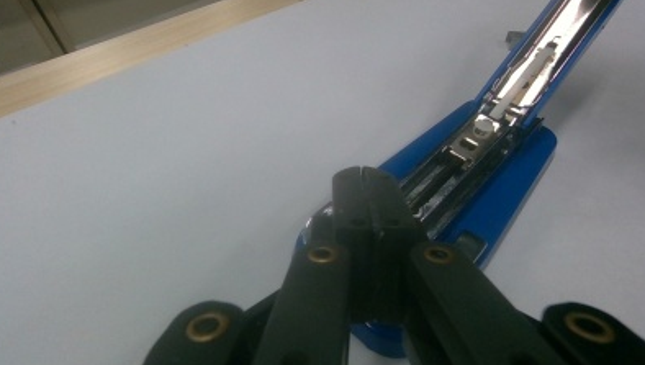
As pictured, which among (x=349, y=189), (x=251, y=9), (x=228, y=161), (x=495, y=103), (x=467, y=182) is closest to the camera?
(x=349, y=189)

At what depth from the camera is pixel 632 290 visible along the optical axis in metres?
0.126

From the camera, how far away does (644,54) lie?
233mm

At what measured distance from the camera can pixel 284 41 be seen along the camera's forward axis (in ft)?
0.825

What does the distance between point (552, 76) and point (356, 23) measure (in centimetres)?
15.9

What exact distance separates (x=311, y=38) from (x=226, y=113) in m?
0.098

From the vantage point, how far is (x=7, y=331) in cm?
12.1

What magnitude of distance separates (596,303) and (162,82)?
0.241 m

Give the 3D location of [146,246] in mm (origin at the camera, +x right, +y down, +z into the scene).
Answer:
(-70, 25, 142)

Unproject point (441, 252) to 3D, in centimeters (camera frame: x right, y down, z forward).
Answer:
(2.5, 1.5, 7.4)

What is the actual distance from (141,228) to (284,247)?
61mm

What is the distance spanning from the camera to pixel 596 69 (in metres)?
0.223

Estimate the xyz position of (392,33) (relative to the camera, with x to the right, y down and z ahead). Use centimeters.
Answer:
(5.1, -10.9, 25.8)

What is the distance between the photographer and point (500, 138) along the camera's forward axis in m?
0.139

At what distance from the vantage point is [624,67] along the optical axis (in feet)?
0.733

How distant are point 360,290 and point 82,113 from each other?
19.6 cm

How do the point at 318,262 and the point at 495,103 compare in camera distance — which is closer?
the point at 318,262

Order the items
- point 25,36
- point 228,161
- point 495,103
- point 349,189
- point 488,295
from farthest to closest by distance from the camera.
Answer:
point 25,36 > point 228,161 > point 495,103 > point 349,189 > point 488,295

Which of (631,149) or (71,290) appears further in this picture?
(631,149)

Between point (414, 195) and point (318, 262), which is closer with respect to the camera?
point (318, 262)

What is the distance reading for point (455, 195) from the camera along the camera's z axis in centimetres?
12.4

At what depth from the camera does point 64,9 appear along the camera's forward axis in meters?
1.074

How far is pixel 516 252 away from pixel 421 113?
0.296 feet
